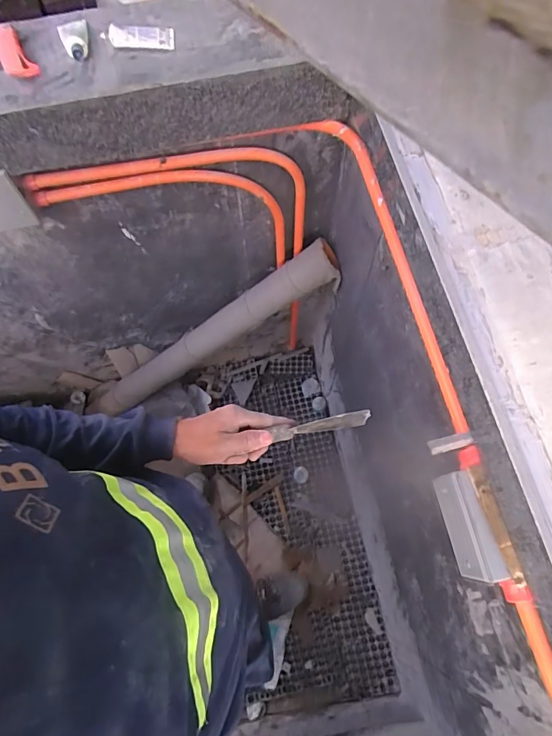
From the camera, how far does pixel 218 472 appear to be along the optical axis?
1.527 m

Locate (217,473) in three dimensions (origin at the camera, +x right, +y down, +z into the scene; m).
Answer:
(-0.214, 0.386, 1.523)

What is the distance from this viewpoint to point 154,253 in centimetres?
105.4

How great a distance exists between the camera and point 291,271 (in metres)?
1.095

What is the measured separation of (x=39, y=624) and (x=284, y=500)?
1.358 m

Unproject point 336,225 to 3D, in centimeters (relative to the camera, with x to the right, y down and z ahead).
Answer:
(15.0, -35.6, 109.6)

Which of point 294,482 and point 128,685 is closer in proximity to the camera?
point 128,685

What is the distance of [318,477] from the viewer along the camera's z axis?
5.063 ft

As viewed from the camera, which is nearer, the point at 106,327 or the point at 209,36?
the point at 209,36

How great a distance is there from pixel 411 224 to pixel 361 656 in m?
1.310

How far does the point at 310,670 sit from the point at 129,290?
1.278m

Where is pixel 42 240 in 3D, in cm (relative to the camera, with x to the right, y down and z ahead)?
(-49.7, -27.0, 90.1)

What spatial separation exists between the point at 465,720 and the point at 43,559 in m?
0.906

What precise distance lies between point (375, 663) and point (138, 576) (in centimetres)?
133.2

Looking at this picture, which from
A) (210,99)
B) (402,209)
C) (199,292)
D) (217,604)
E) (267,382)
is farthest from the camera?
(267,382)

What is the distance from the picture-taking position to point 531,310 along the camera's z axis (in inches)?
20.37

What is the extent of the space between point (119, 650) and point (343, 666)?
1364 millimetres

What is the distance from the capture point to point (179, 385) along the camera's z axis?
165.3 centimetres

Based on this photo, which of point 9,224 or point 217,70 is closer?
point 217,70

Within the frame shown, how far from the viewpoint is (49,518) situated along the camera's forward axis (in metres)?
0.246

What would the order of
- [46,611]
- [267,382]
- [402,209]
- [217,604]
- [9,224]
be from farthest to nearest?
[267,382] → [9,224] → [402,209] → [217,604] → [46,611]

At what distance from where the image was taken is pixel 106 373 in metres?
1.563

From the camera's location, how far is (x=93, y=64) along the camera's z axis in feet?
2.151
